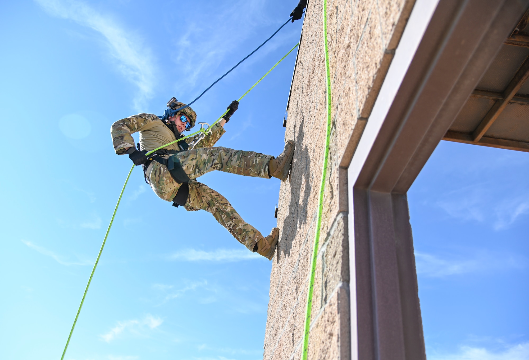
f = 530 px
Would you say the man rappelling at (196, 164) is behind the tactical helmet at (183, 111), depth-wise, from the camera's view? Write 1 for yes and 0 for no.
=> 0
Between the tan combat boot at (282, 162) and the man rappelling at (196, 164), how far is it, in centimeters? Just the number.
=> 60.4
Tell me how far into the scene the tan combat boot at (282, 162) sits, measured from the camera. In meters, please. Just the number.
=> 3.648
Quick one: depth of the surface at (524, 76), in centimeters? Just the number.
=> 255.6
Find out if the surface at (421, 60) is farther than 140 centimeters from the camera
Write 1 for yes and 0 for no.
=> 1
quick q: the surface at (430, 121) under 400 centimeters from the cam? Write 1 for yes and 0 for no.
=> 1
